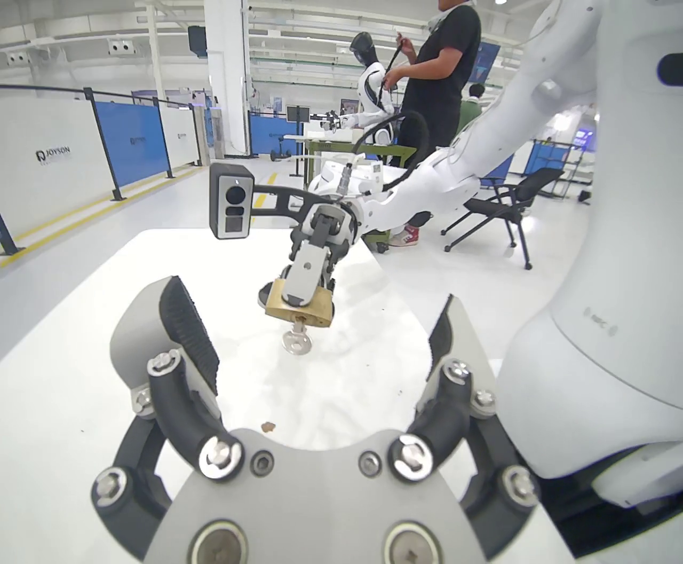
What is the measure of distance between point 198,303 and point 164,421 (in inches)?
15.64

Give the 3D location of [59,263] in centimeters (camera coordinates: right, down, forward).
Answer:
(-185.7, -15.3, 167.9)

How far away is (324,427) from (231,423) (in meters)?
0.097

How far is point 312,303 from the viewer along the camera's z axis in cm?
17.6

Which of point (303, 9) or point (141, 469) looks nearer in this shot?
point (141, 469)

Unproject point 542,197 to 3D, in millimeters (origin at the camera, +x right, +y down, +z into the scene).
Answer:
(4275, -1697, 4727)

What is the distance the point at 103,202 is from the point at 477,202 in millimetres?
3801

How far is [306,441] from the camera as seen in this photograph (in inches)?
9.91

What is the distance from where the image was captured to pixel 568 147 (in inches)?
175.55

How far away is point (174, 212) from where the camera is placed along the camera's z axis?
2.687 m

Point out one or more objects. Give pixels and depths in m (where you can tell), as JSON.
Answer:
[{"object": "padlock", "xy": [299, 312], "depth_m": 0.169}, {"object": "small brown crumb", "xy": [267, 425], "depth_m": 0.262}, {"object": "key", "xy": [295, 338]}]

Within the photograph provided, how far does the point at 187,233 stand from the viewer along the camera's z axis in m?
0.665

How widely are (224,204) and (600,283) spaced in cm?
39.5

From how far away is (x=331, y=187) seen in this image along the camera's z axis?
300 millimetres

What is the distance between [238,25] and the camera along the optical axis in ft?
11.928

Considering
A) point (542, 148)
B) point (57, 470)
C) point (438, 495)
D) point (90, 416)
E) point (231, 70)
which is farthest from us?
point (542, 148)

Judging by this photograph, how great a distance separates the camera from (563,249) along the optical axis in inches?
101.09

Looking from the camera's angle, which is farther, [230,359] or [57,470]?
[230,359]
